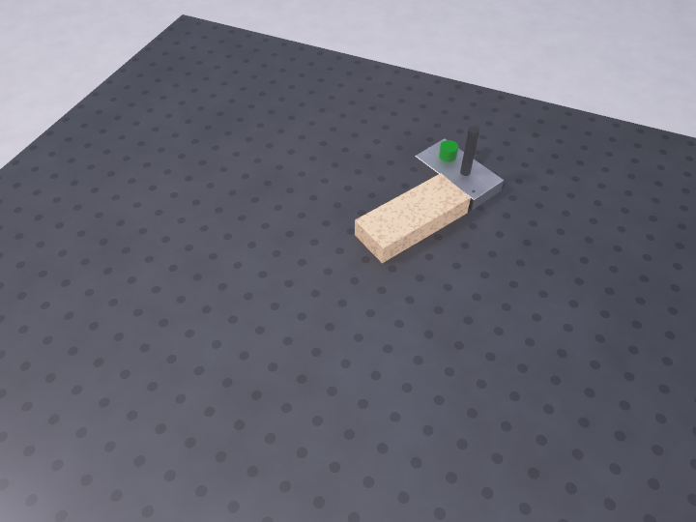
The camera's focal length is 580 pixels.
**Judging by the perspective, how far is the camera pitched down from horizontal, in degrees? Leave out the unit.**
52

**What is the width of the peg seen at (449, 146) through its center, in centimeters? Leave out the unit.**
2.1

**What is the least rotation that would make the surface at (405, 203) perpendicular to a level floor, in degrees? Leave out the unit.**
90

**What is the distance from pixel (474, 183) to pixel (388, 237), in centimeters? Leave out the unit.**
13.2

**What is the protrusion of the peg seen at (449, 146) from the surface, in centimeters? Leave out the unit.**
1.5

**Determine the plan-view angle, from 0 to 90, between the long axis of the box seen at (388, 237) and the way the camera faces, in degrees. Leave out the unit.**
55

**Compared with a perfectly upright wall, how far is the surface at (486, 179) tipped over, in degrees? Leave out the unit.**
90

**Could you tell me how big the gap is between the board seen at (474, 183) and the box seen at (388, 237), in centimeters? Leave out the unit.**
0.4

